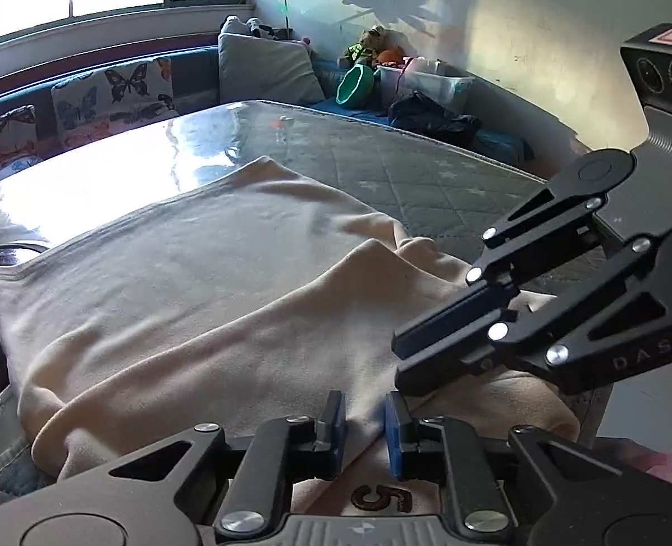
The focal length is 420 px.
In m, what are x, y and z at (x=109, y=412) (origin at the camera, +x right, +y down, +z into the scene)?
(-0.097, 0.057, 0.150)

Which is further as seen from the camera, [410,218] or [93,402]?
[410,218]

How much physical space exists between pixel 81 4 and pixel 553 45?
2.809 metres

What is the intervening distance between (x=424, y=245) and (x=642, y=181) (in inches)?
5.61

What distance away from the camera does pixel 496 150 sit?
168.5cm

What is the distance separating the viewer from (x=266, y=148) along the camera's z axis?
0.499 metres

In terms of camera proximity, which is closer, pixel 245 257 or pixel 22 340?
pixel 22 340

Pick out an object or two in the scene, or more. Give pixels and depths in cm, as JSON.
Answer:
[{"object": "cream garment", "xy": [167, 299], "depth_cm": 23.9}, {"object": "table", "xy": [419, 170], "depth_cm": 45.8}]

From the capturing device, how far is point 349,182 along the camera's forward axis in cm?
41.2

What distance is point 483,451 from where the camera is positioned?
8.3 centimetres

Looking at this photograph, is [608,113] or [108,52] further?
[108,52]

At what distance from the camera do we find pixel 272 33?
227.6cm

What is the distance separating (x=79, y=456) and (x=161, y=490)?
102 millimetres

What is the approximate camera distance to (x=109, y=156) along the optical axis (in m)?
0.494

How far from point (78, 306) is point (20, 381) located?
7.2 centimetres

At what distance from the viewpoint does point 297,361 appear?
0.193m

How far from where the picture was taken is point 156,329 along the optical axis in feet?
0.712

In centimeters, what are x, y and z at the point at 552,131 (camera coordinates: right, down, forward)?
(106.9, -73.1, 180.3)
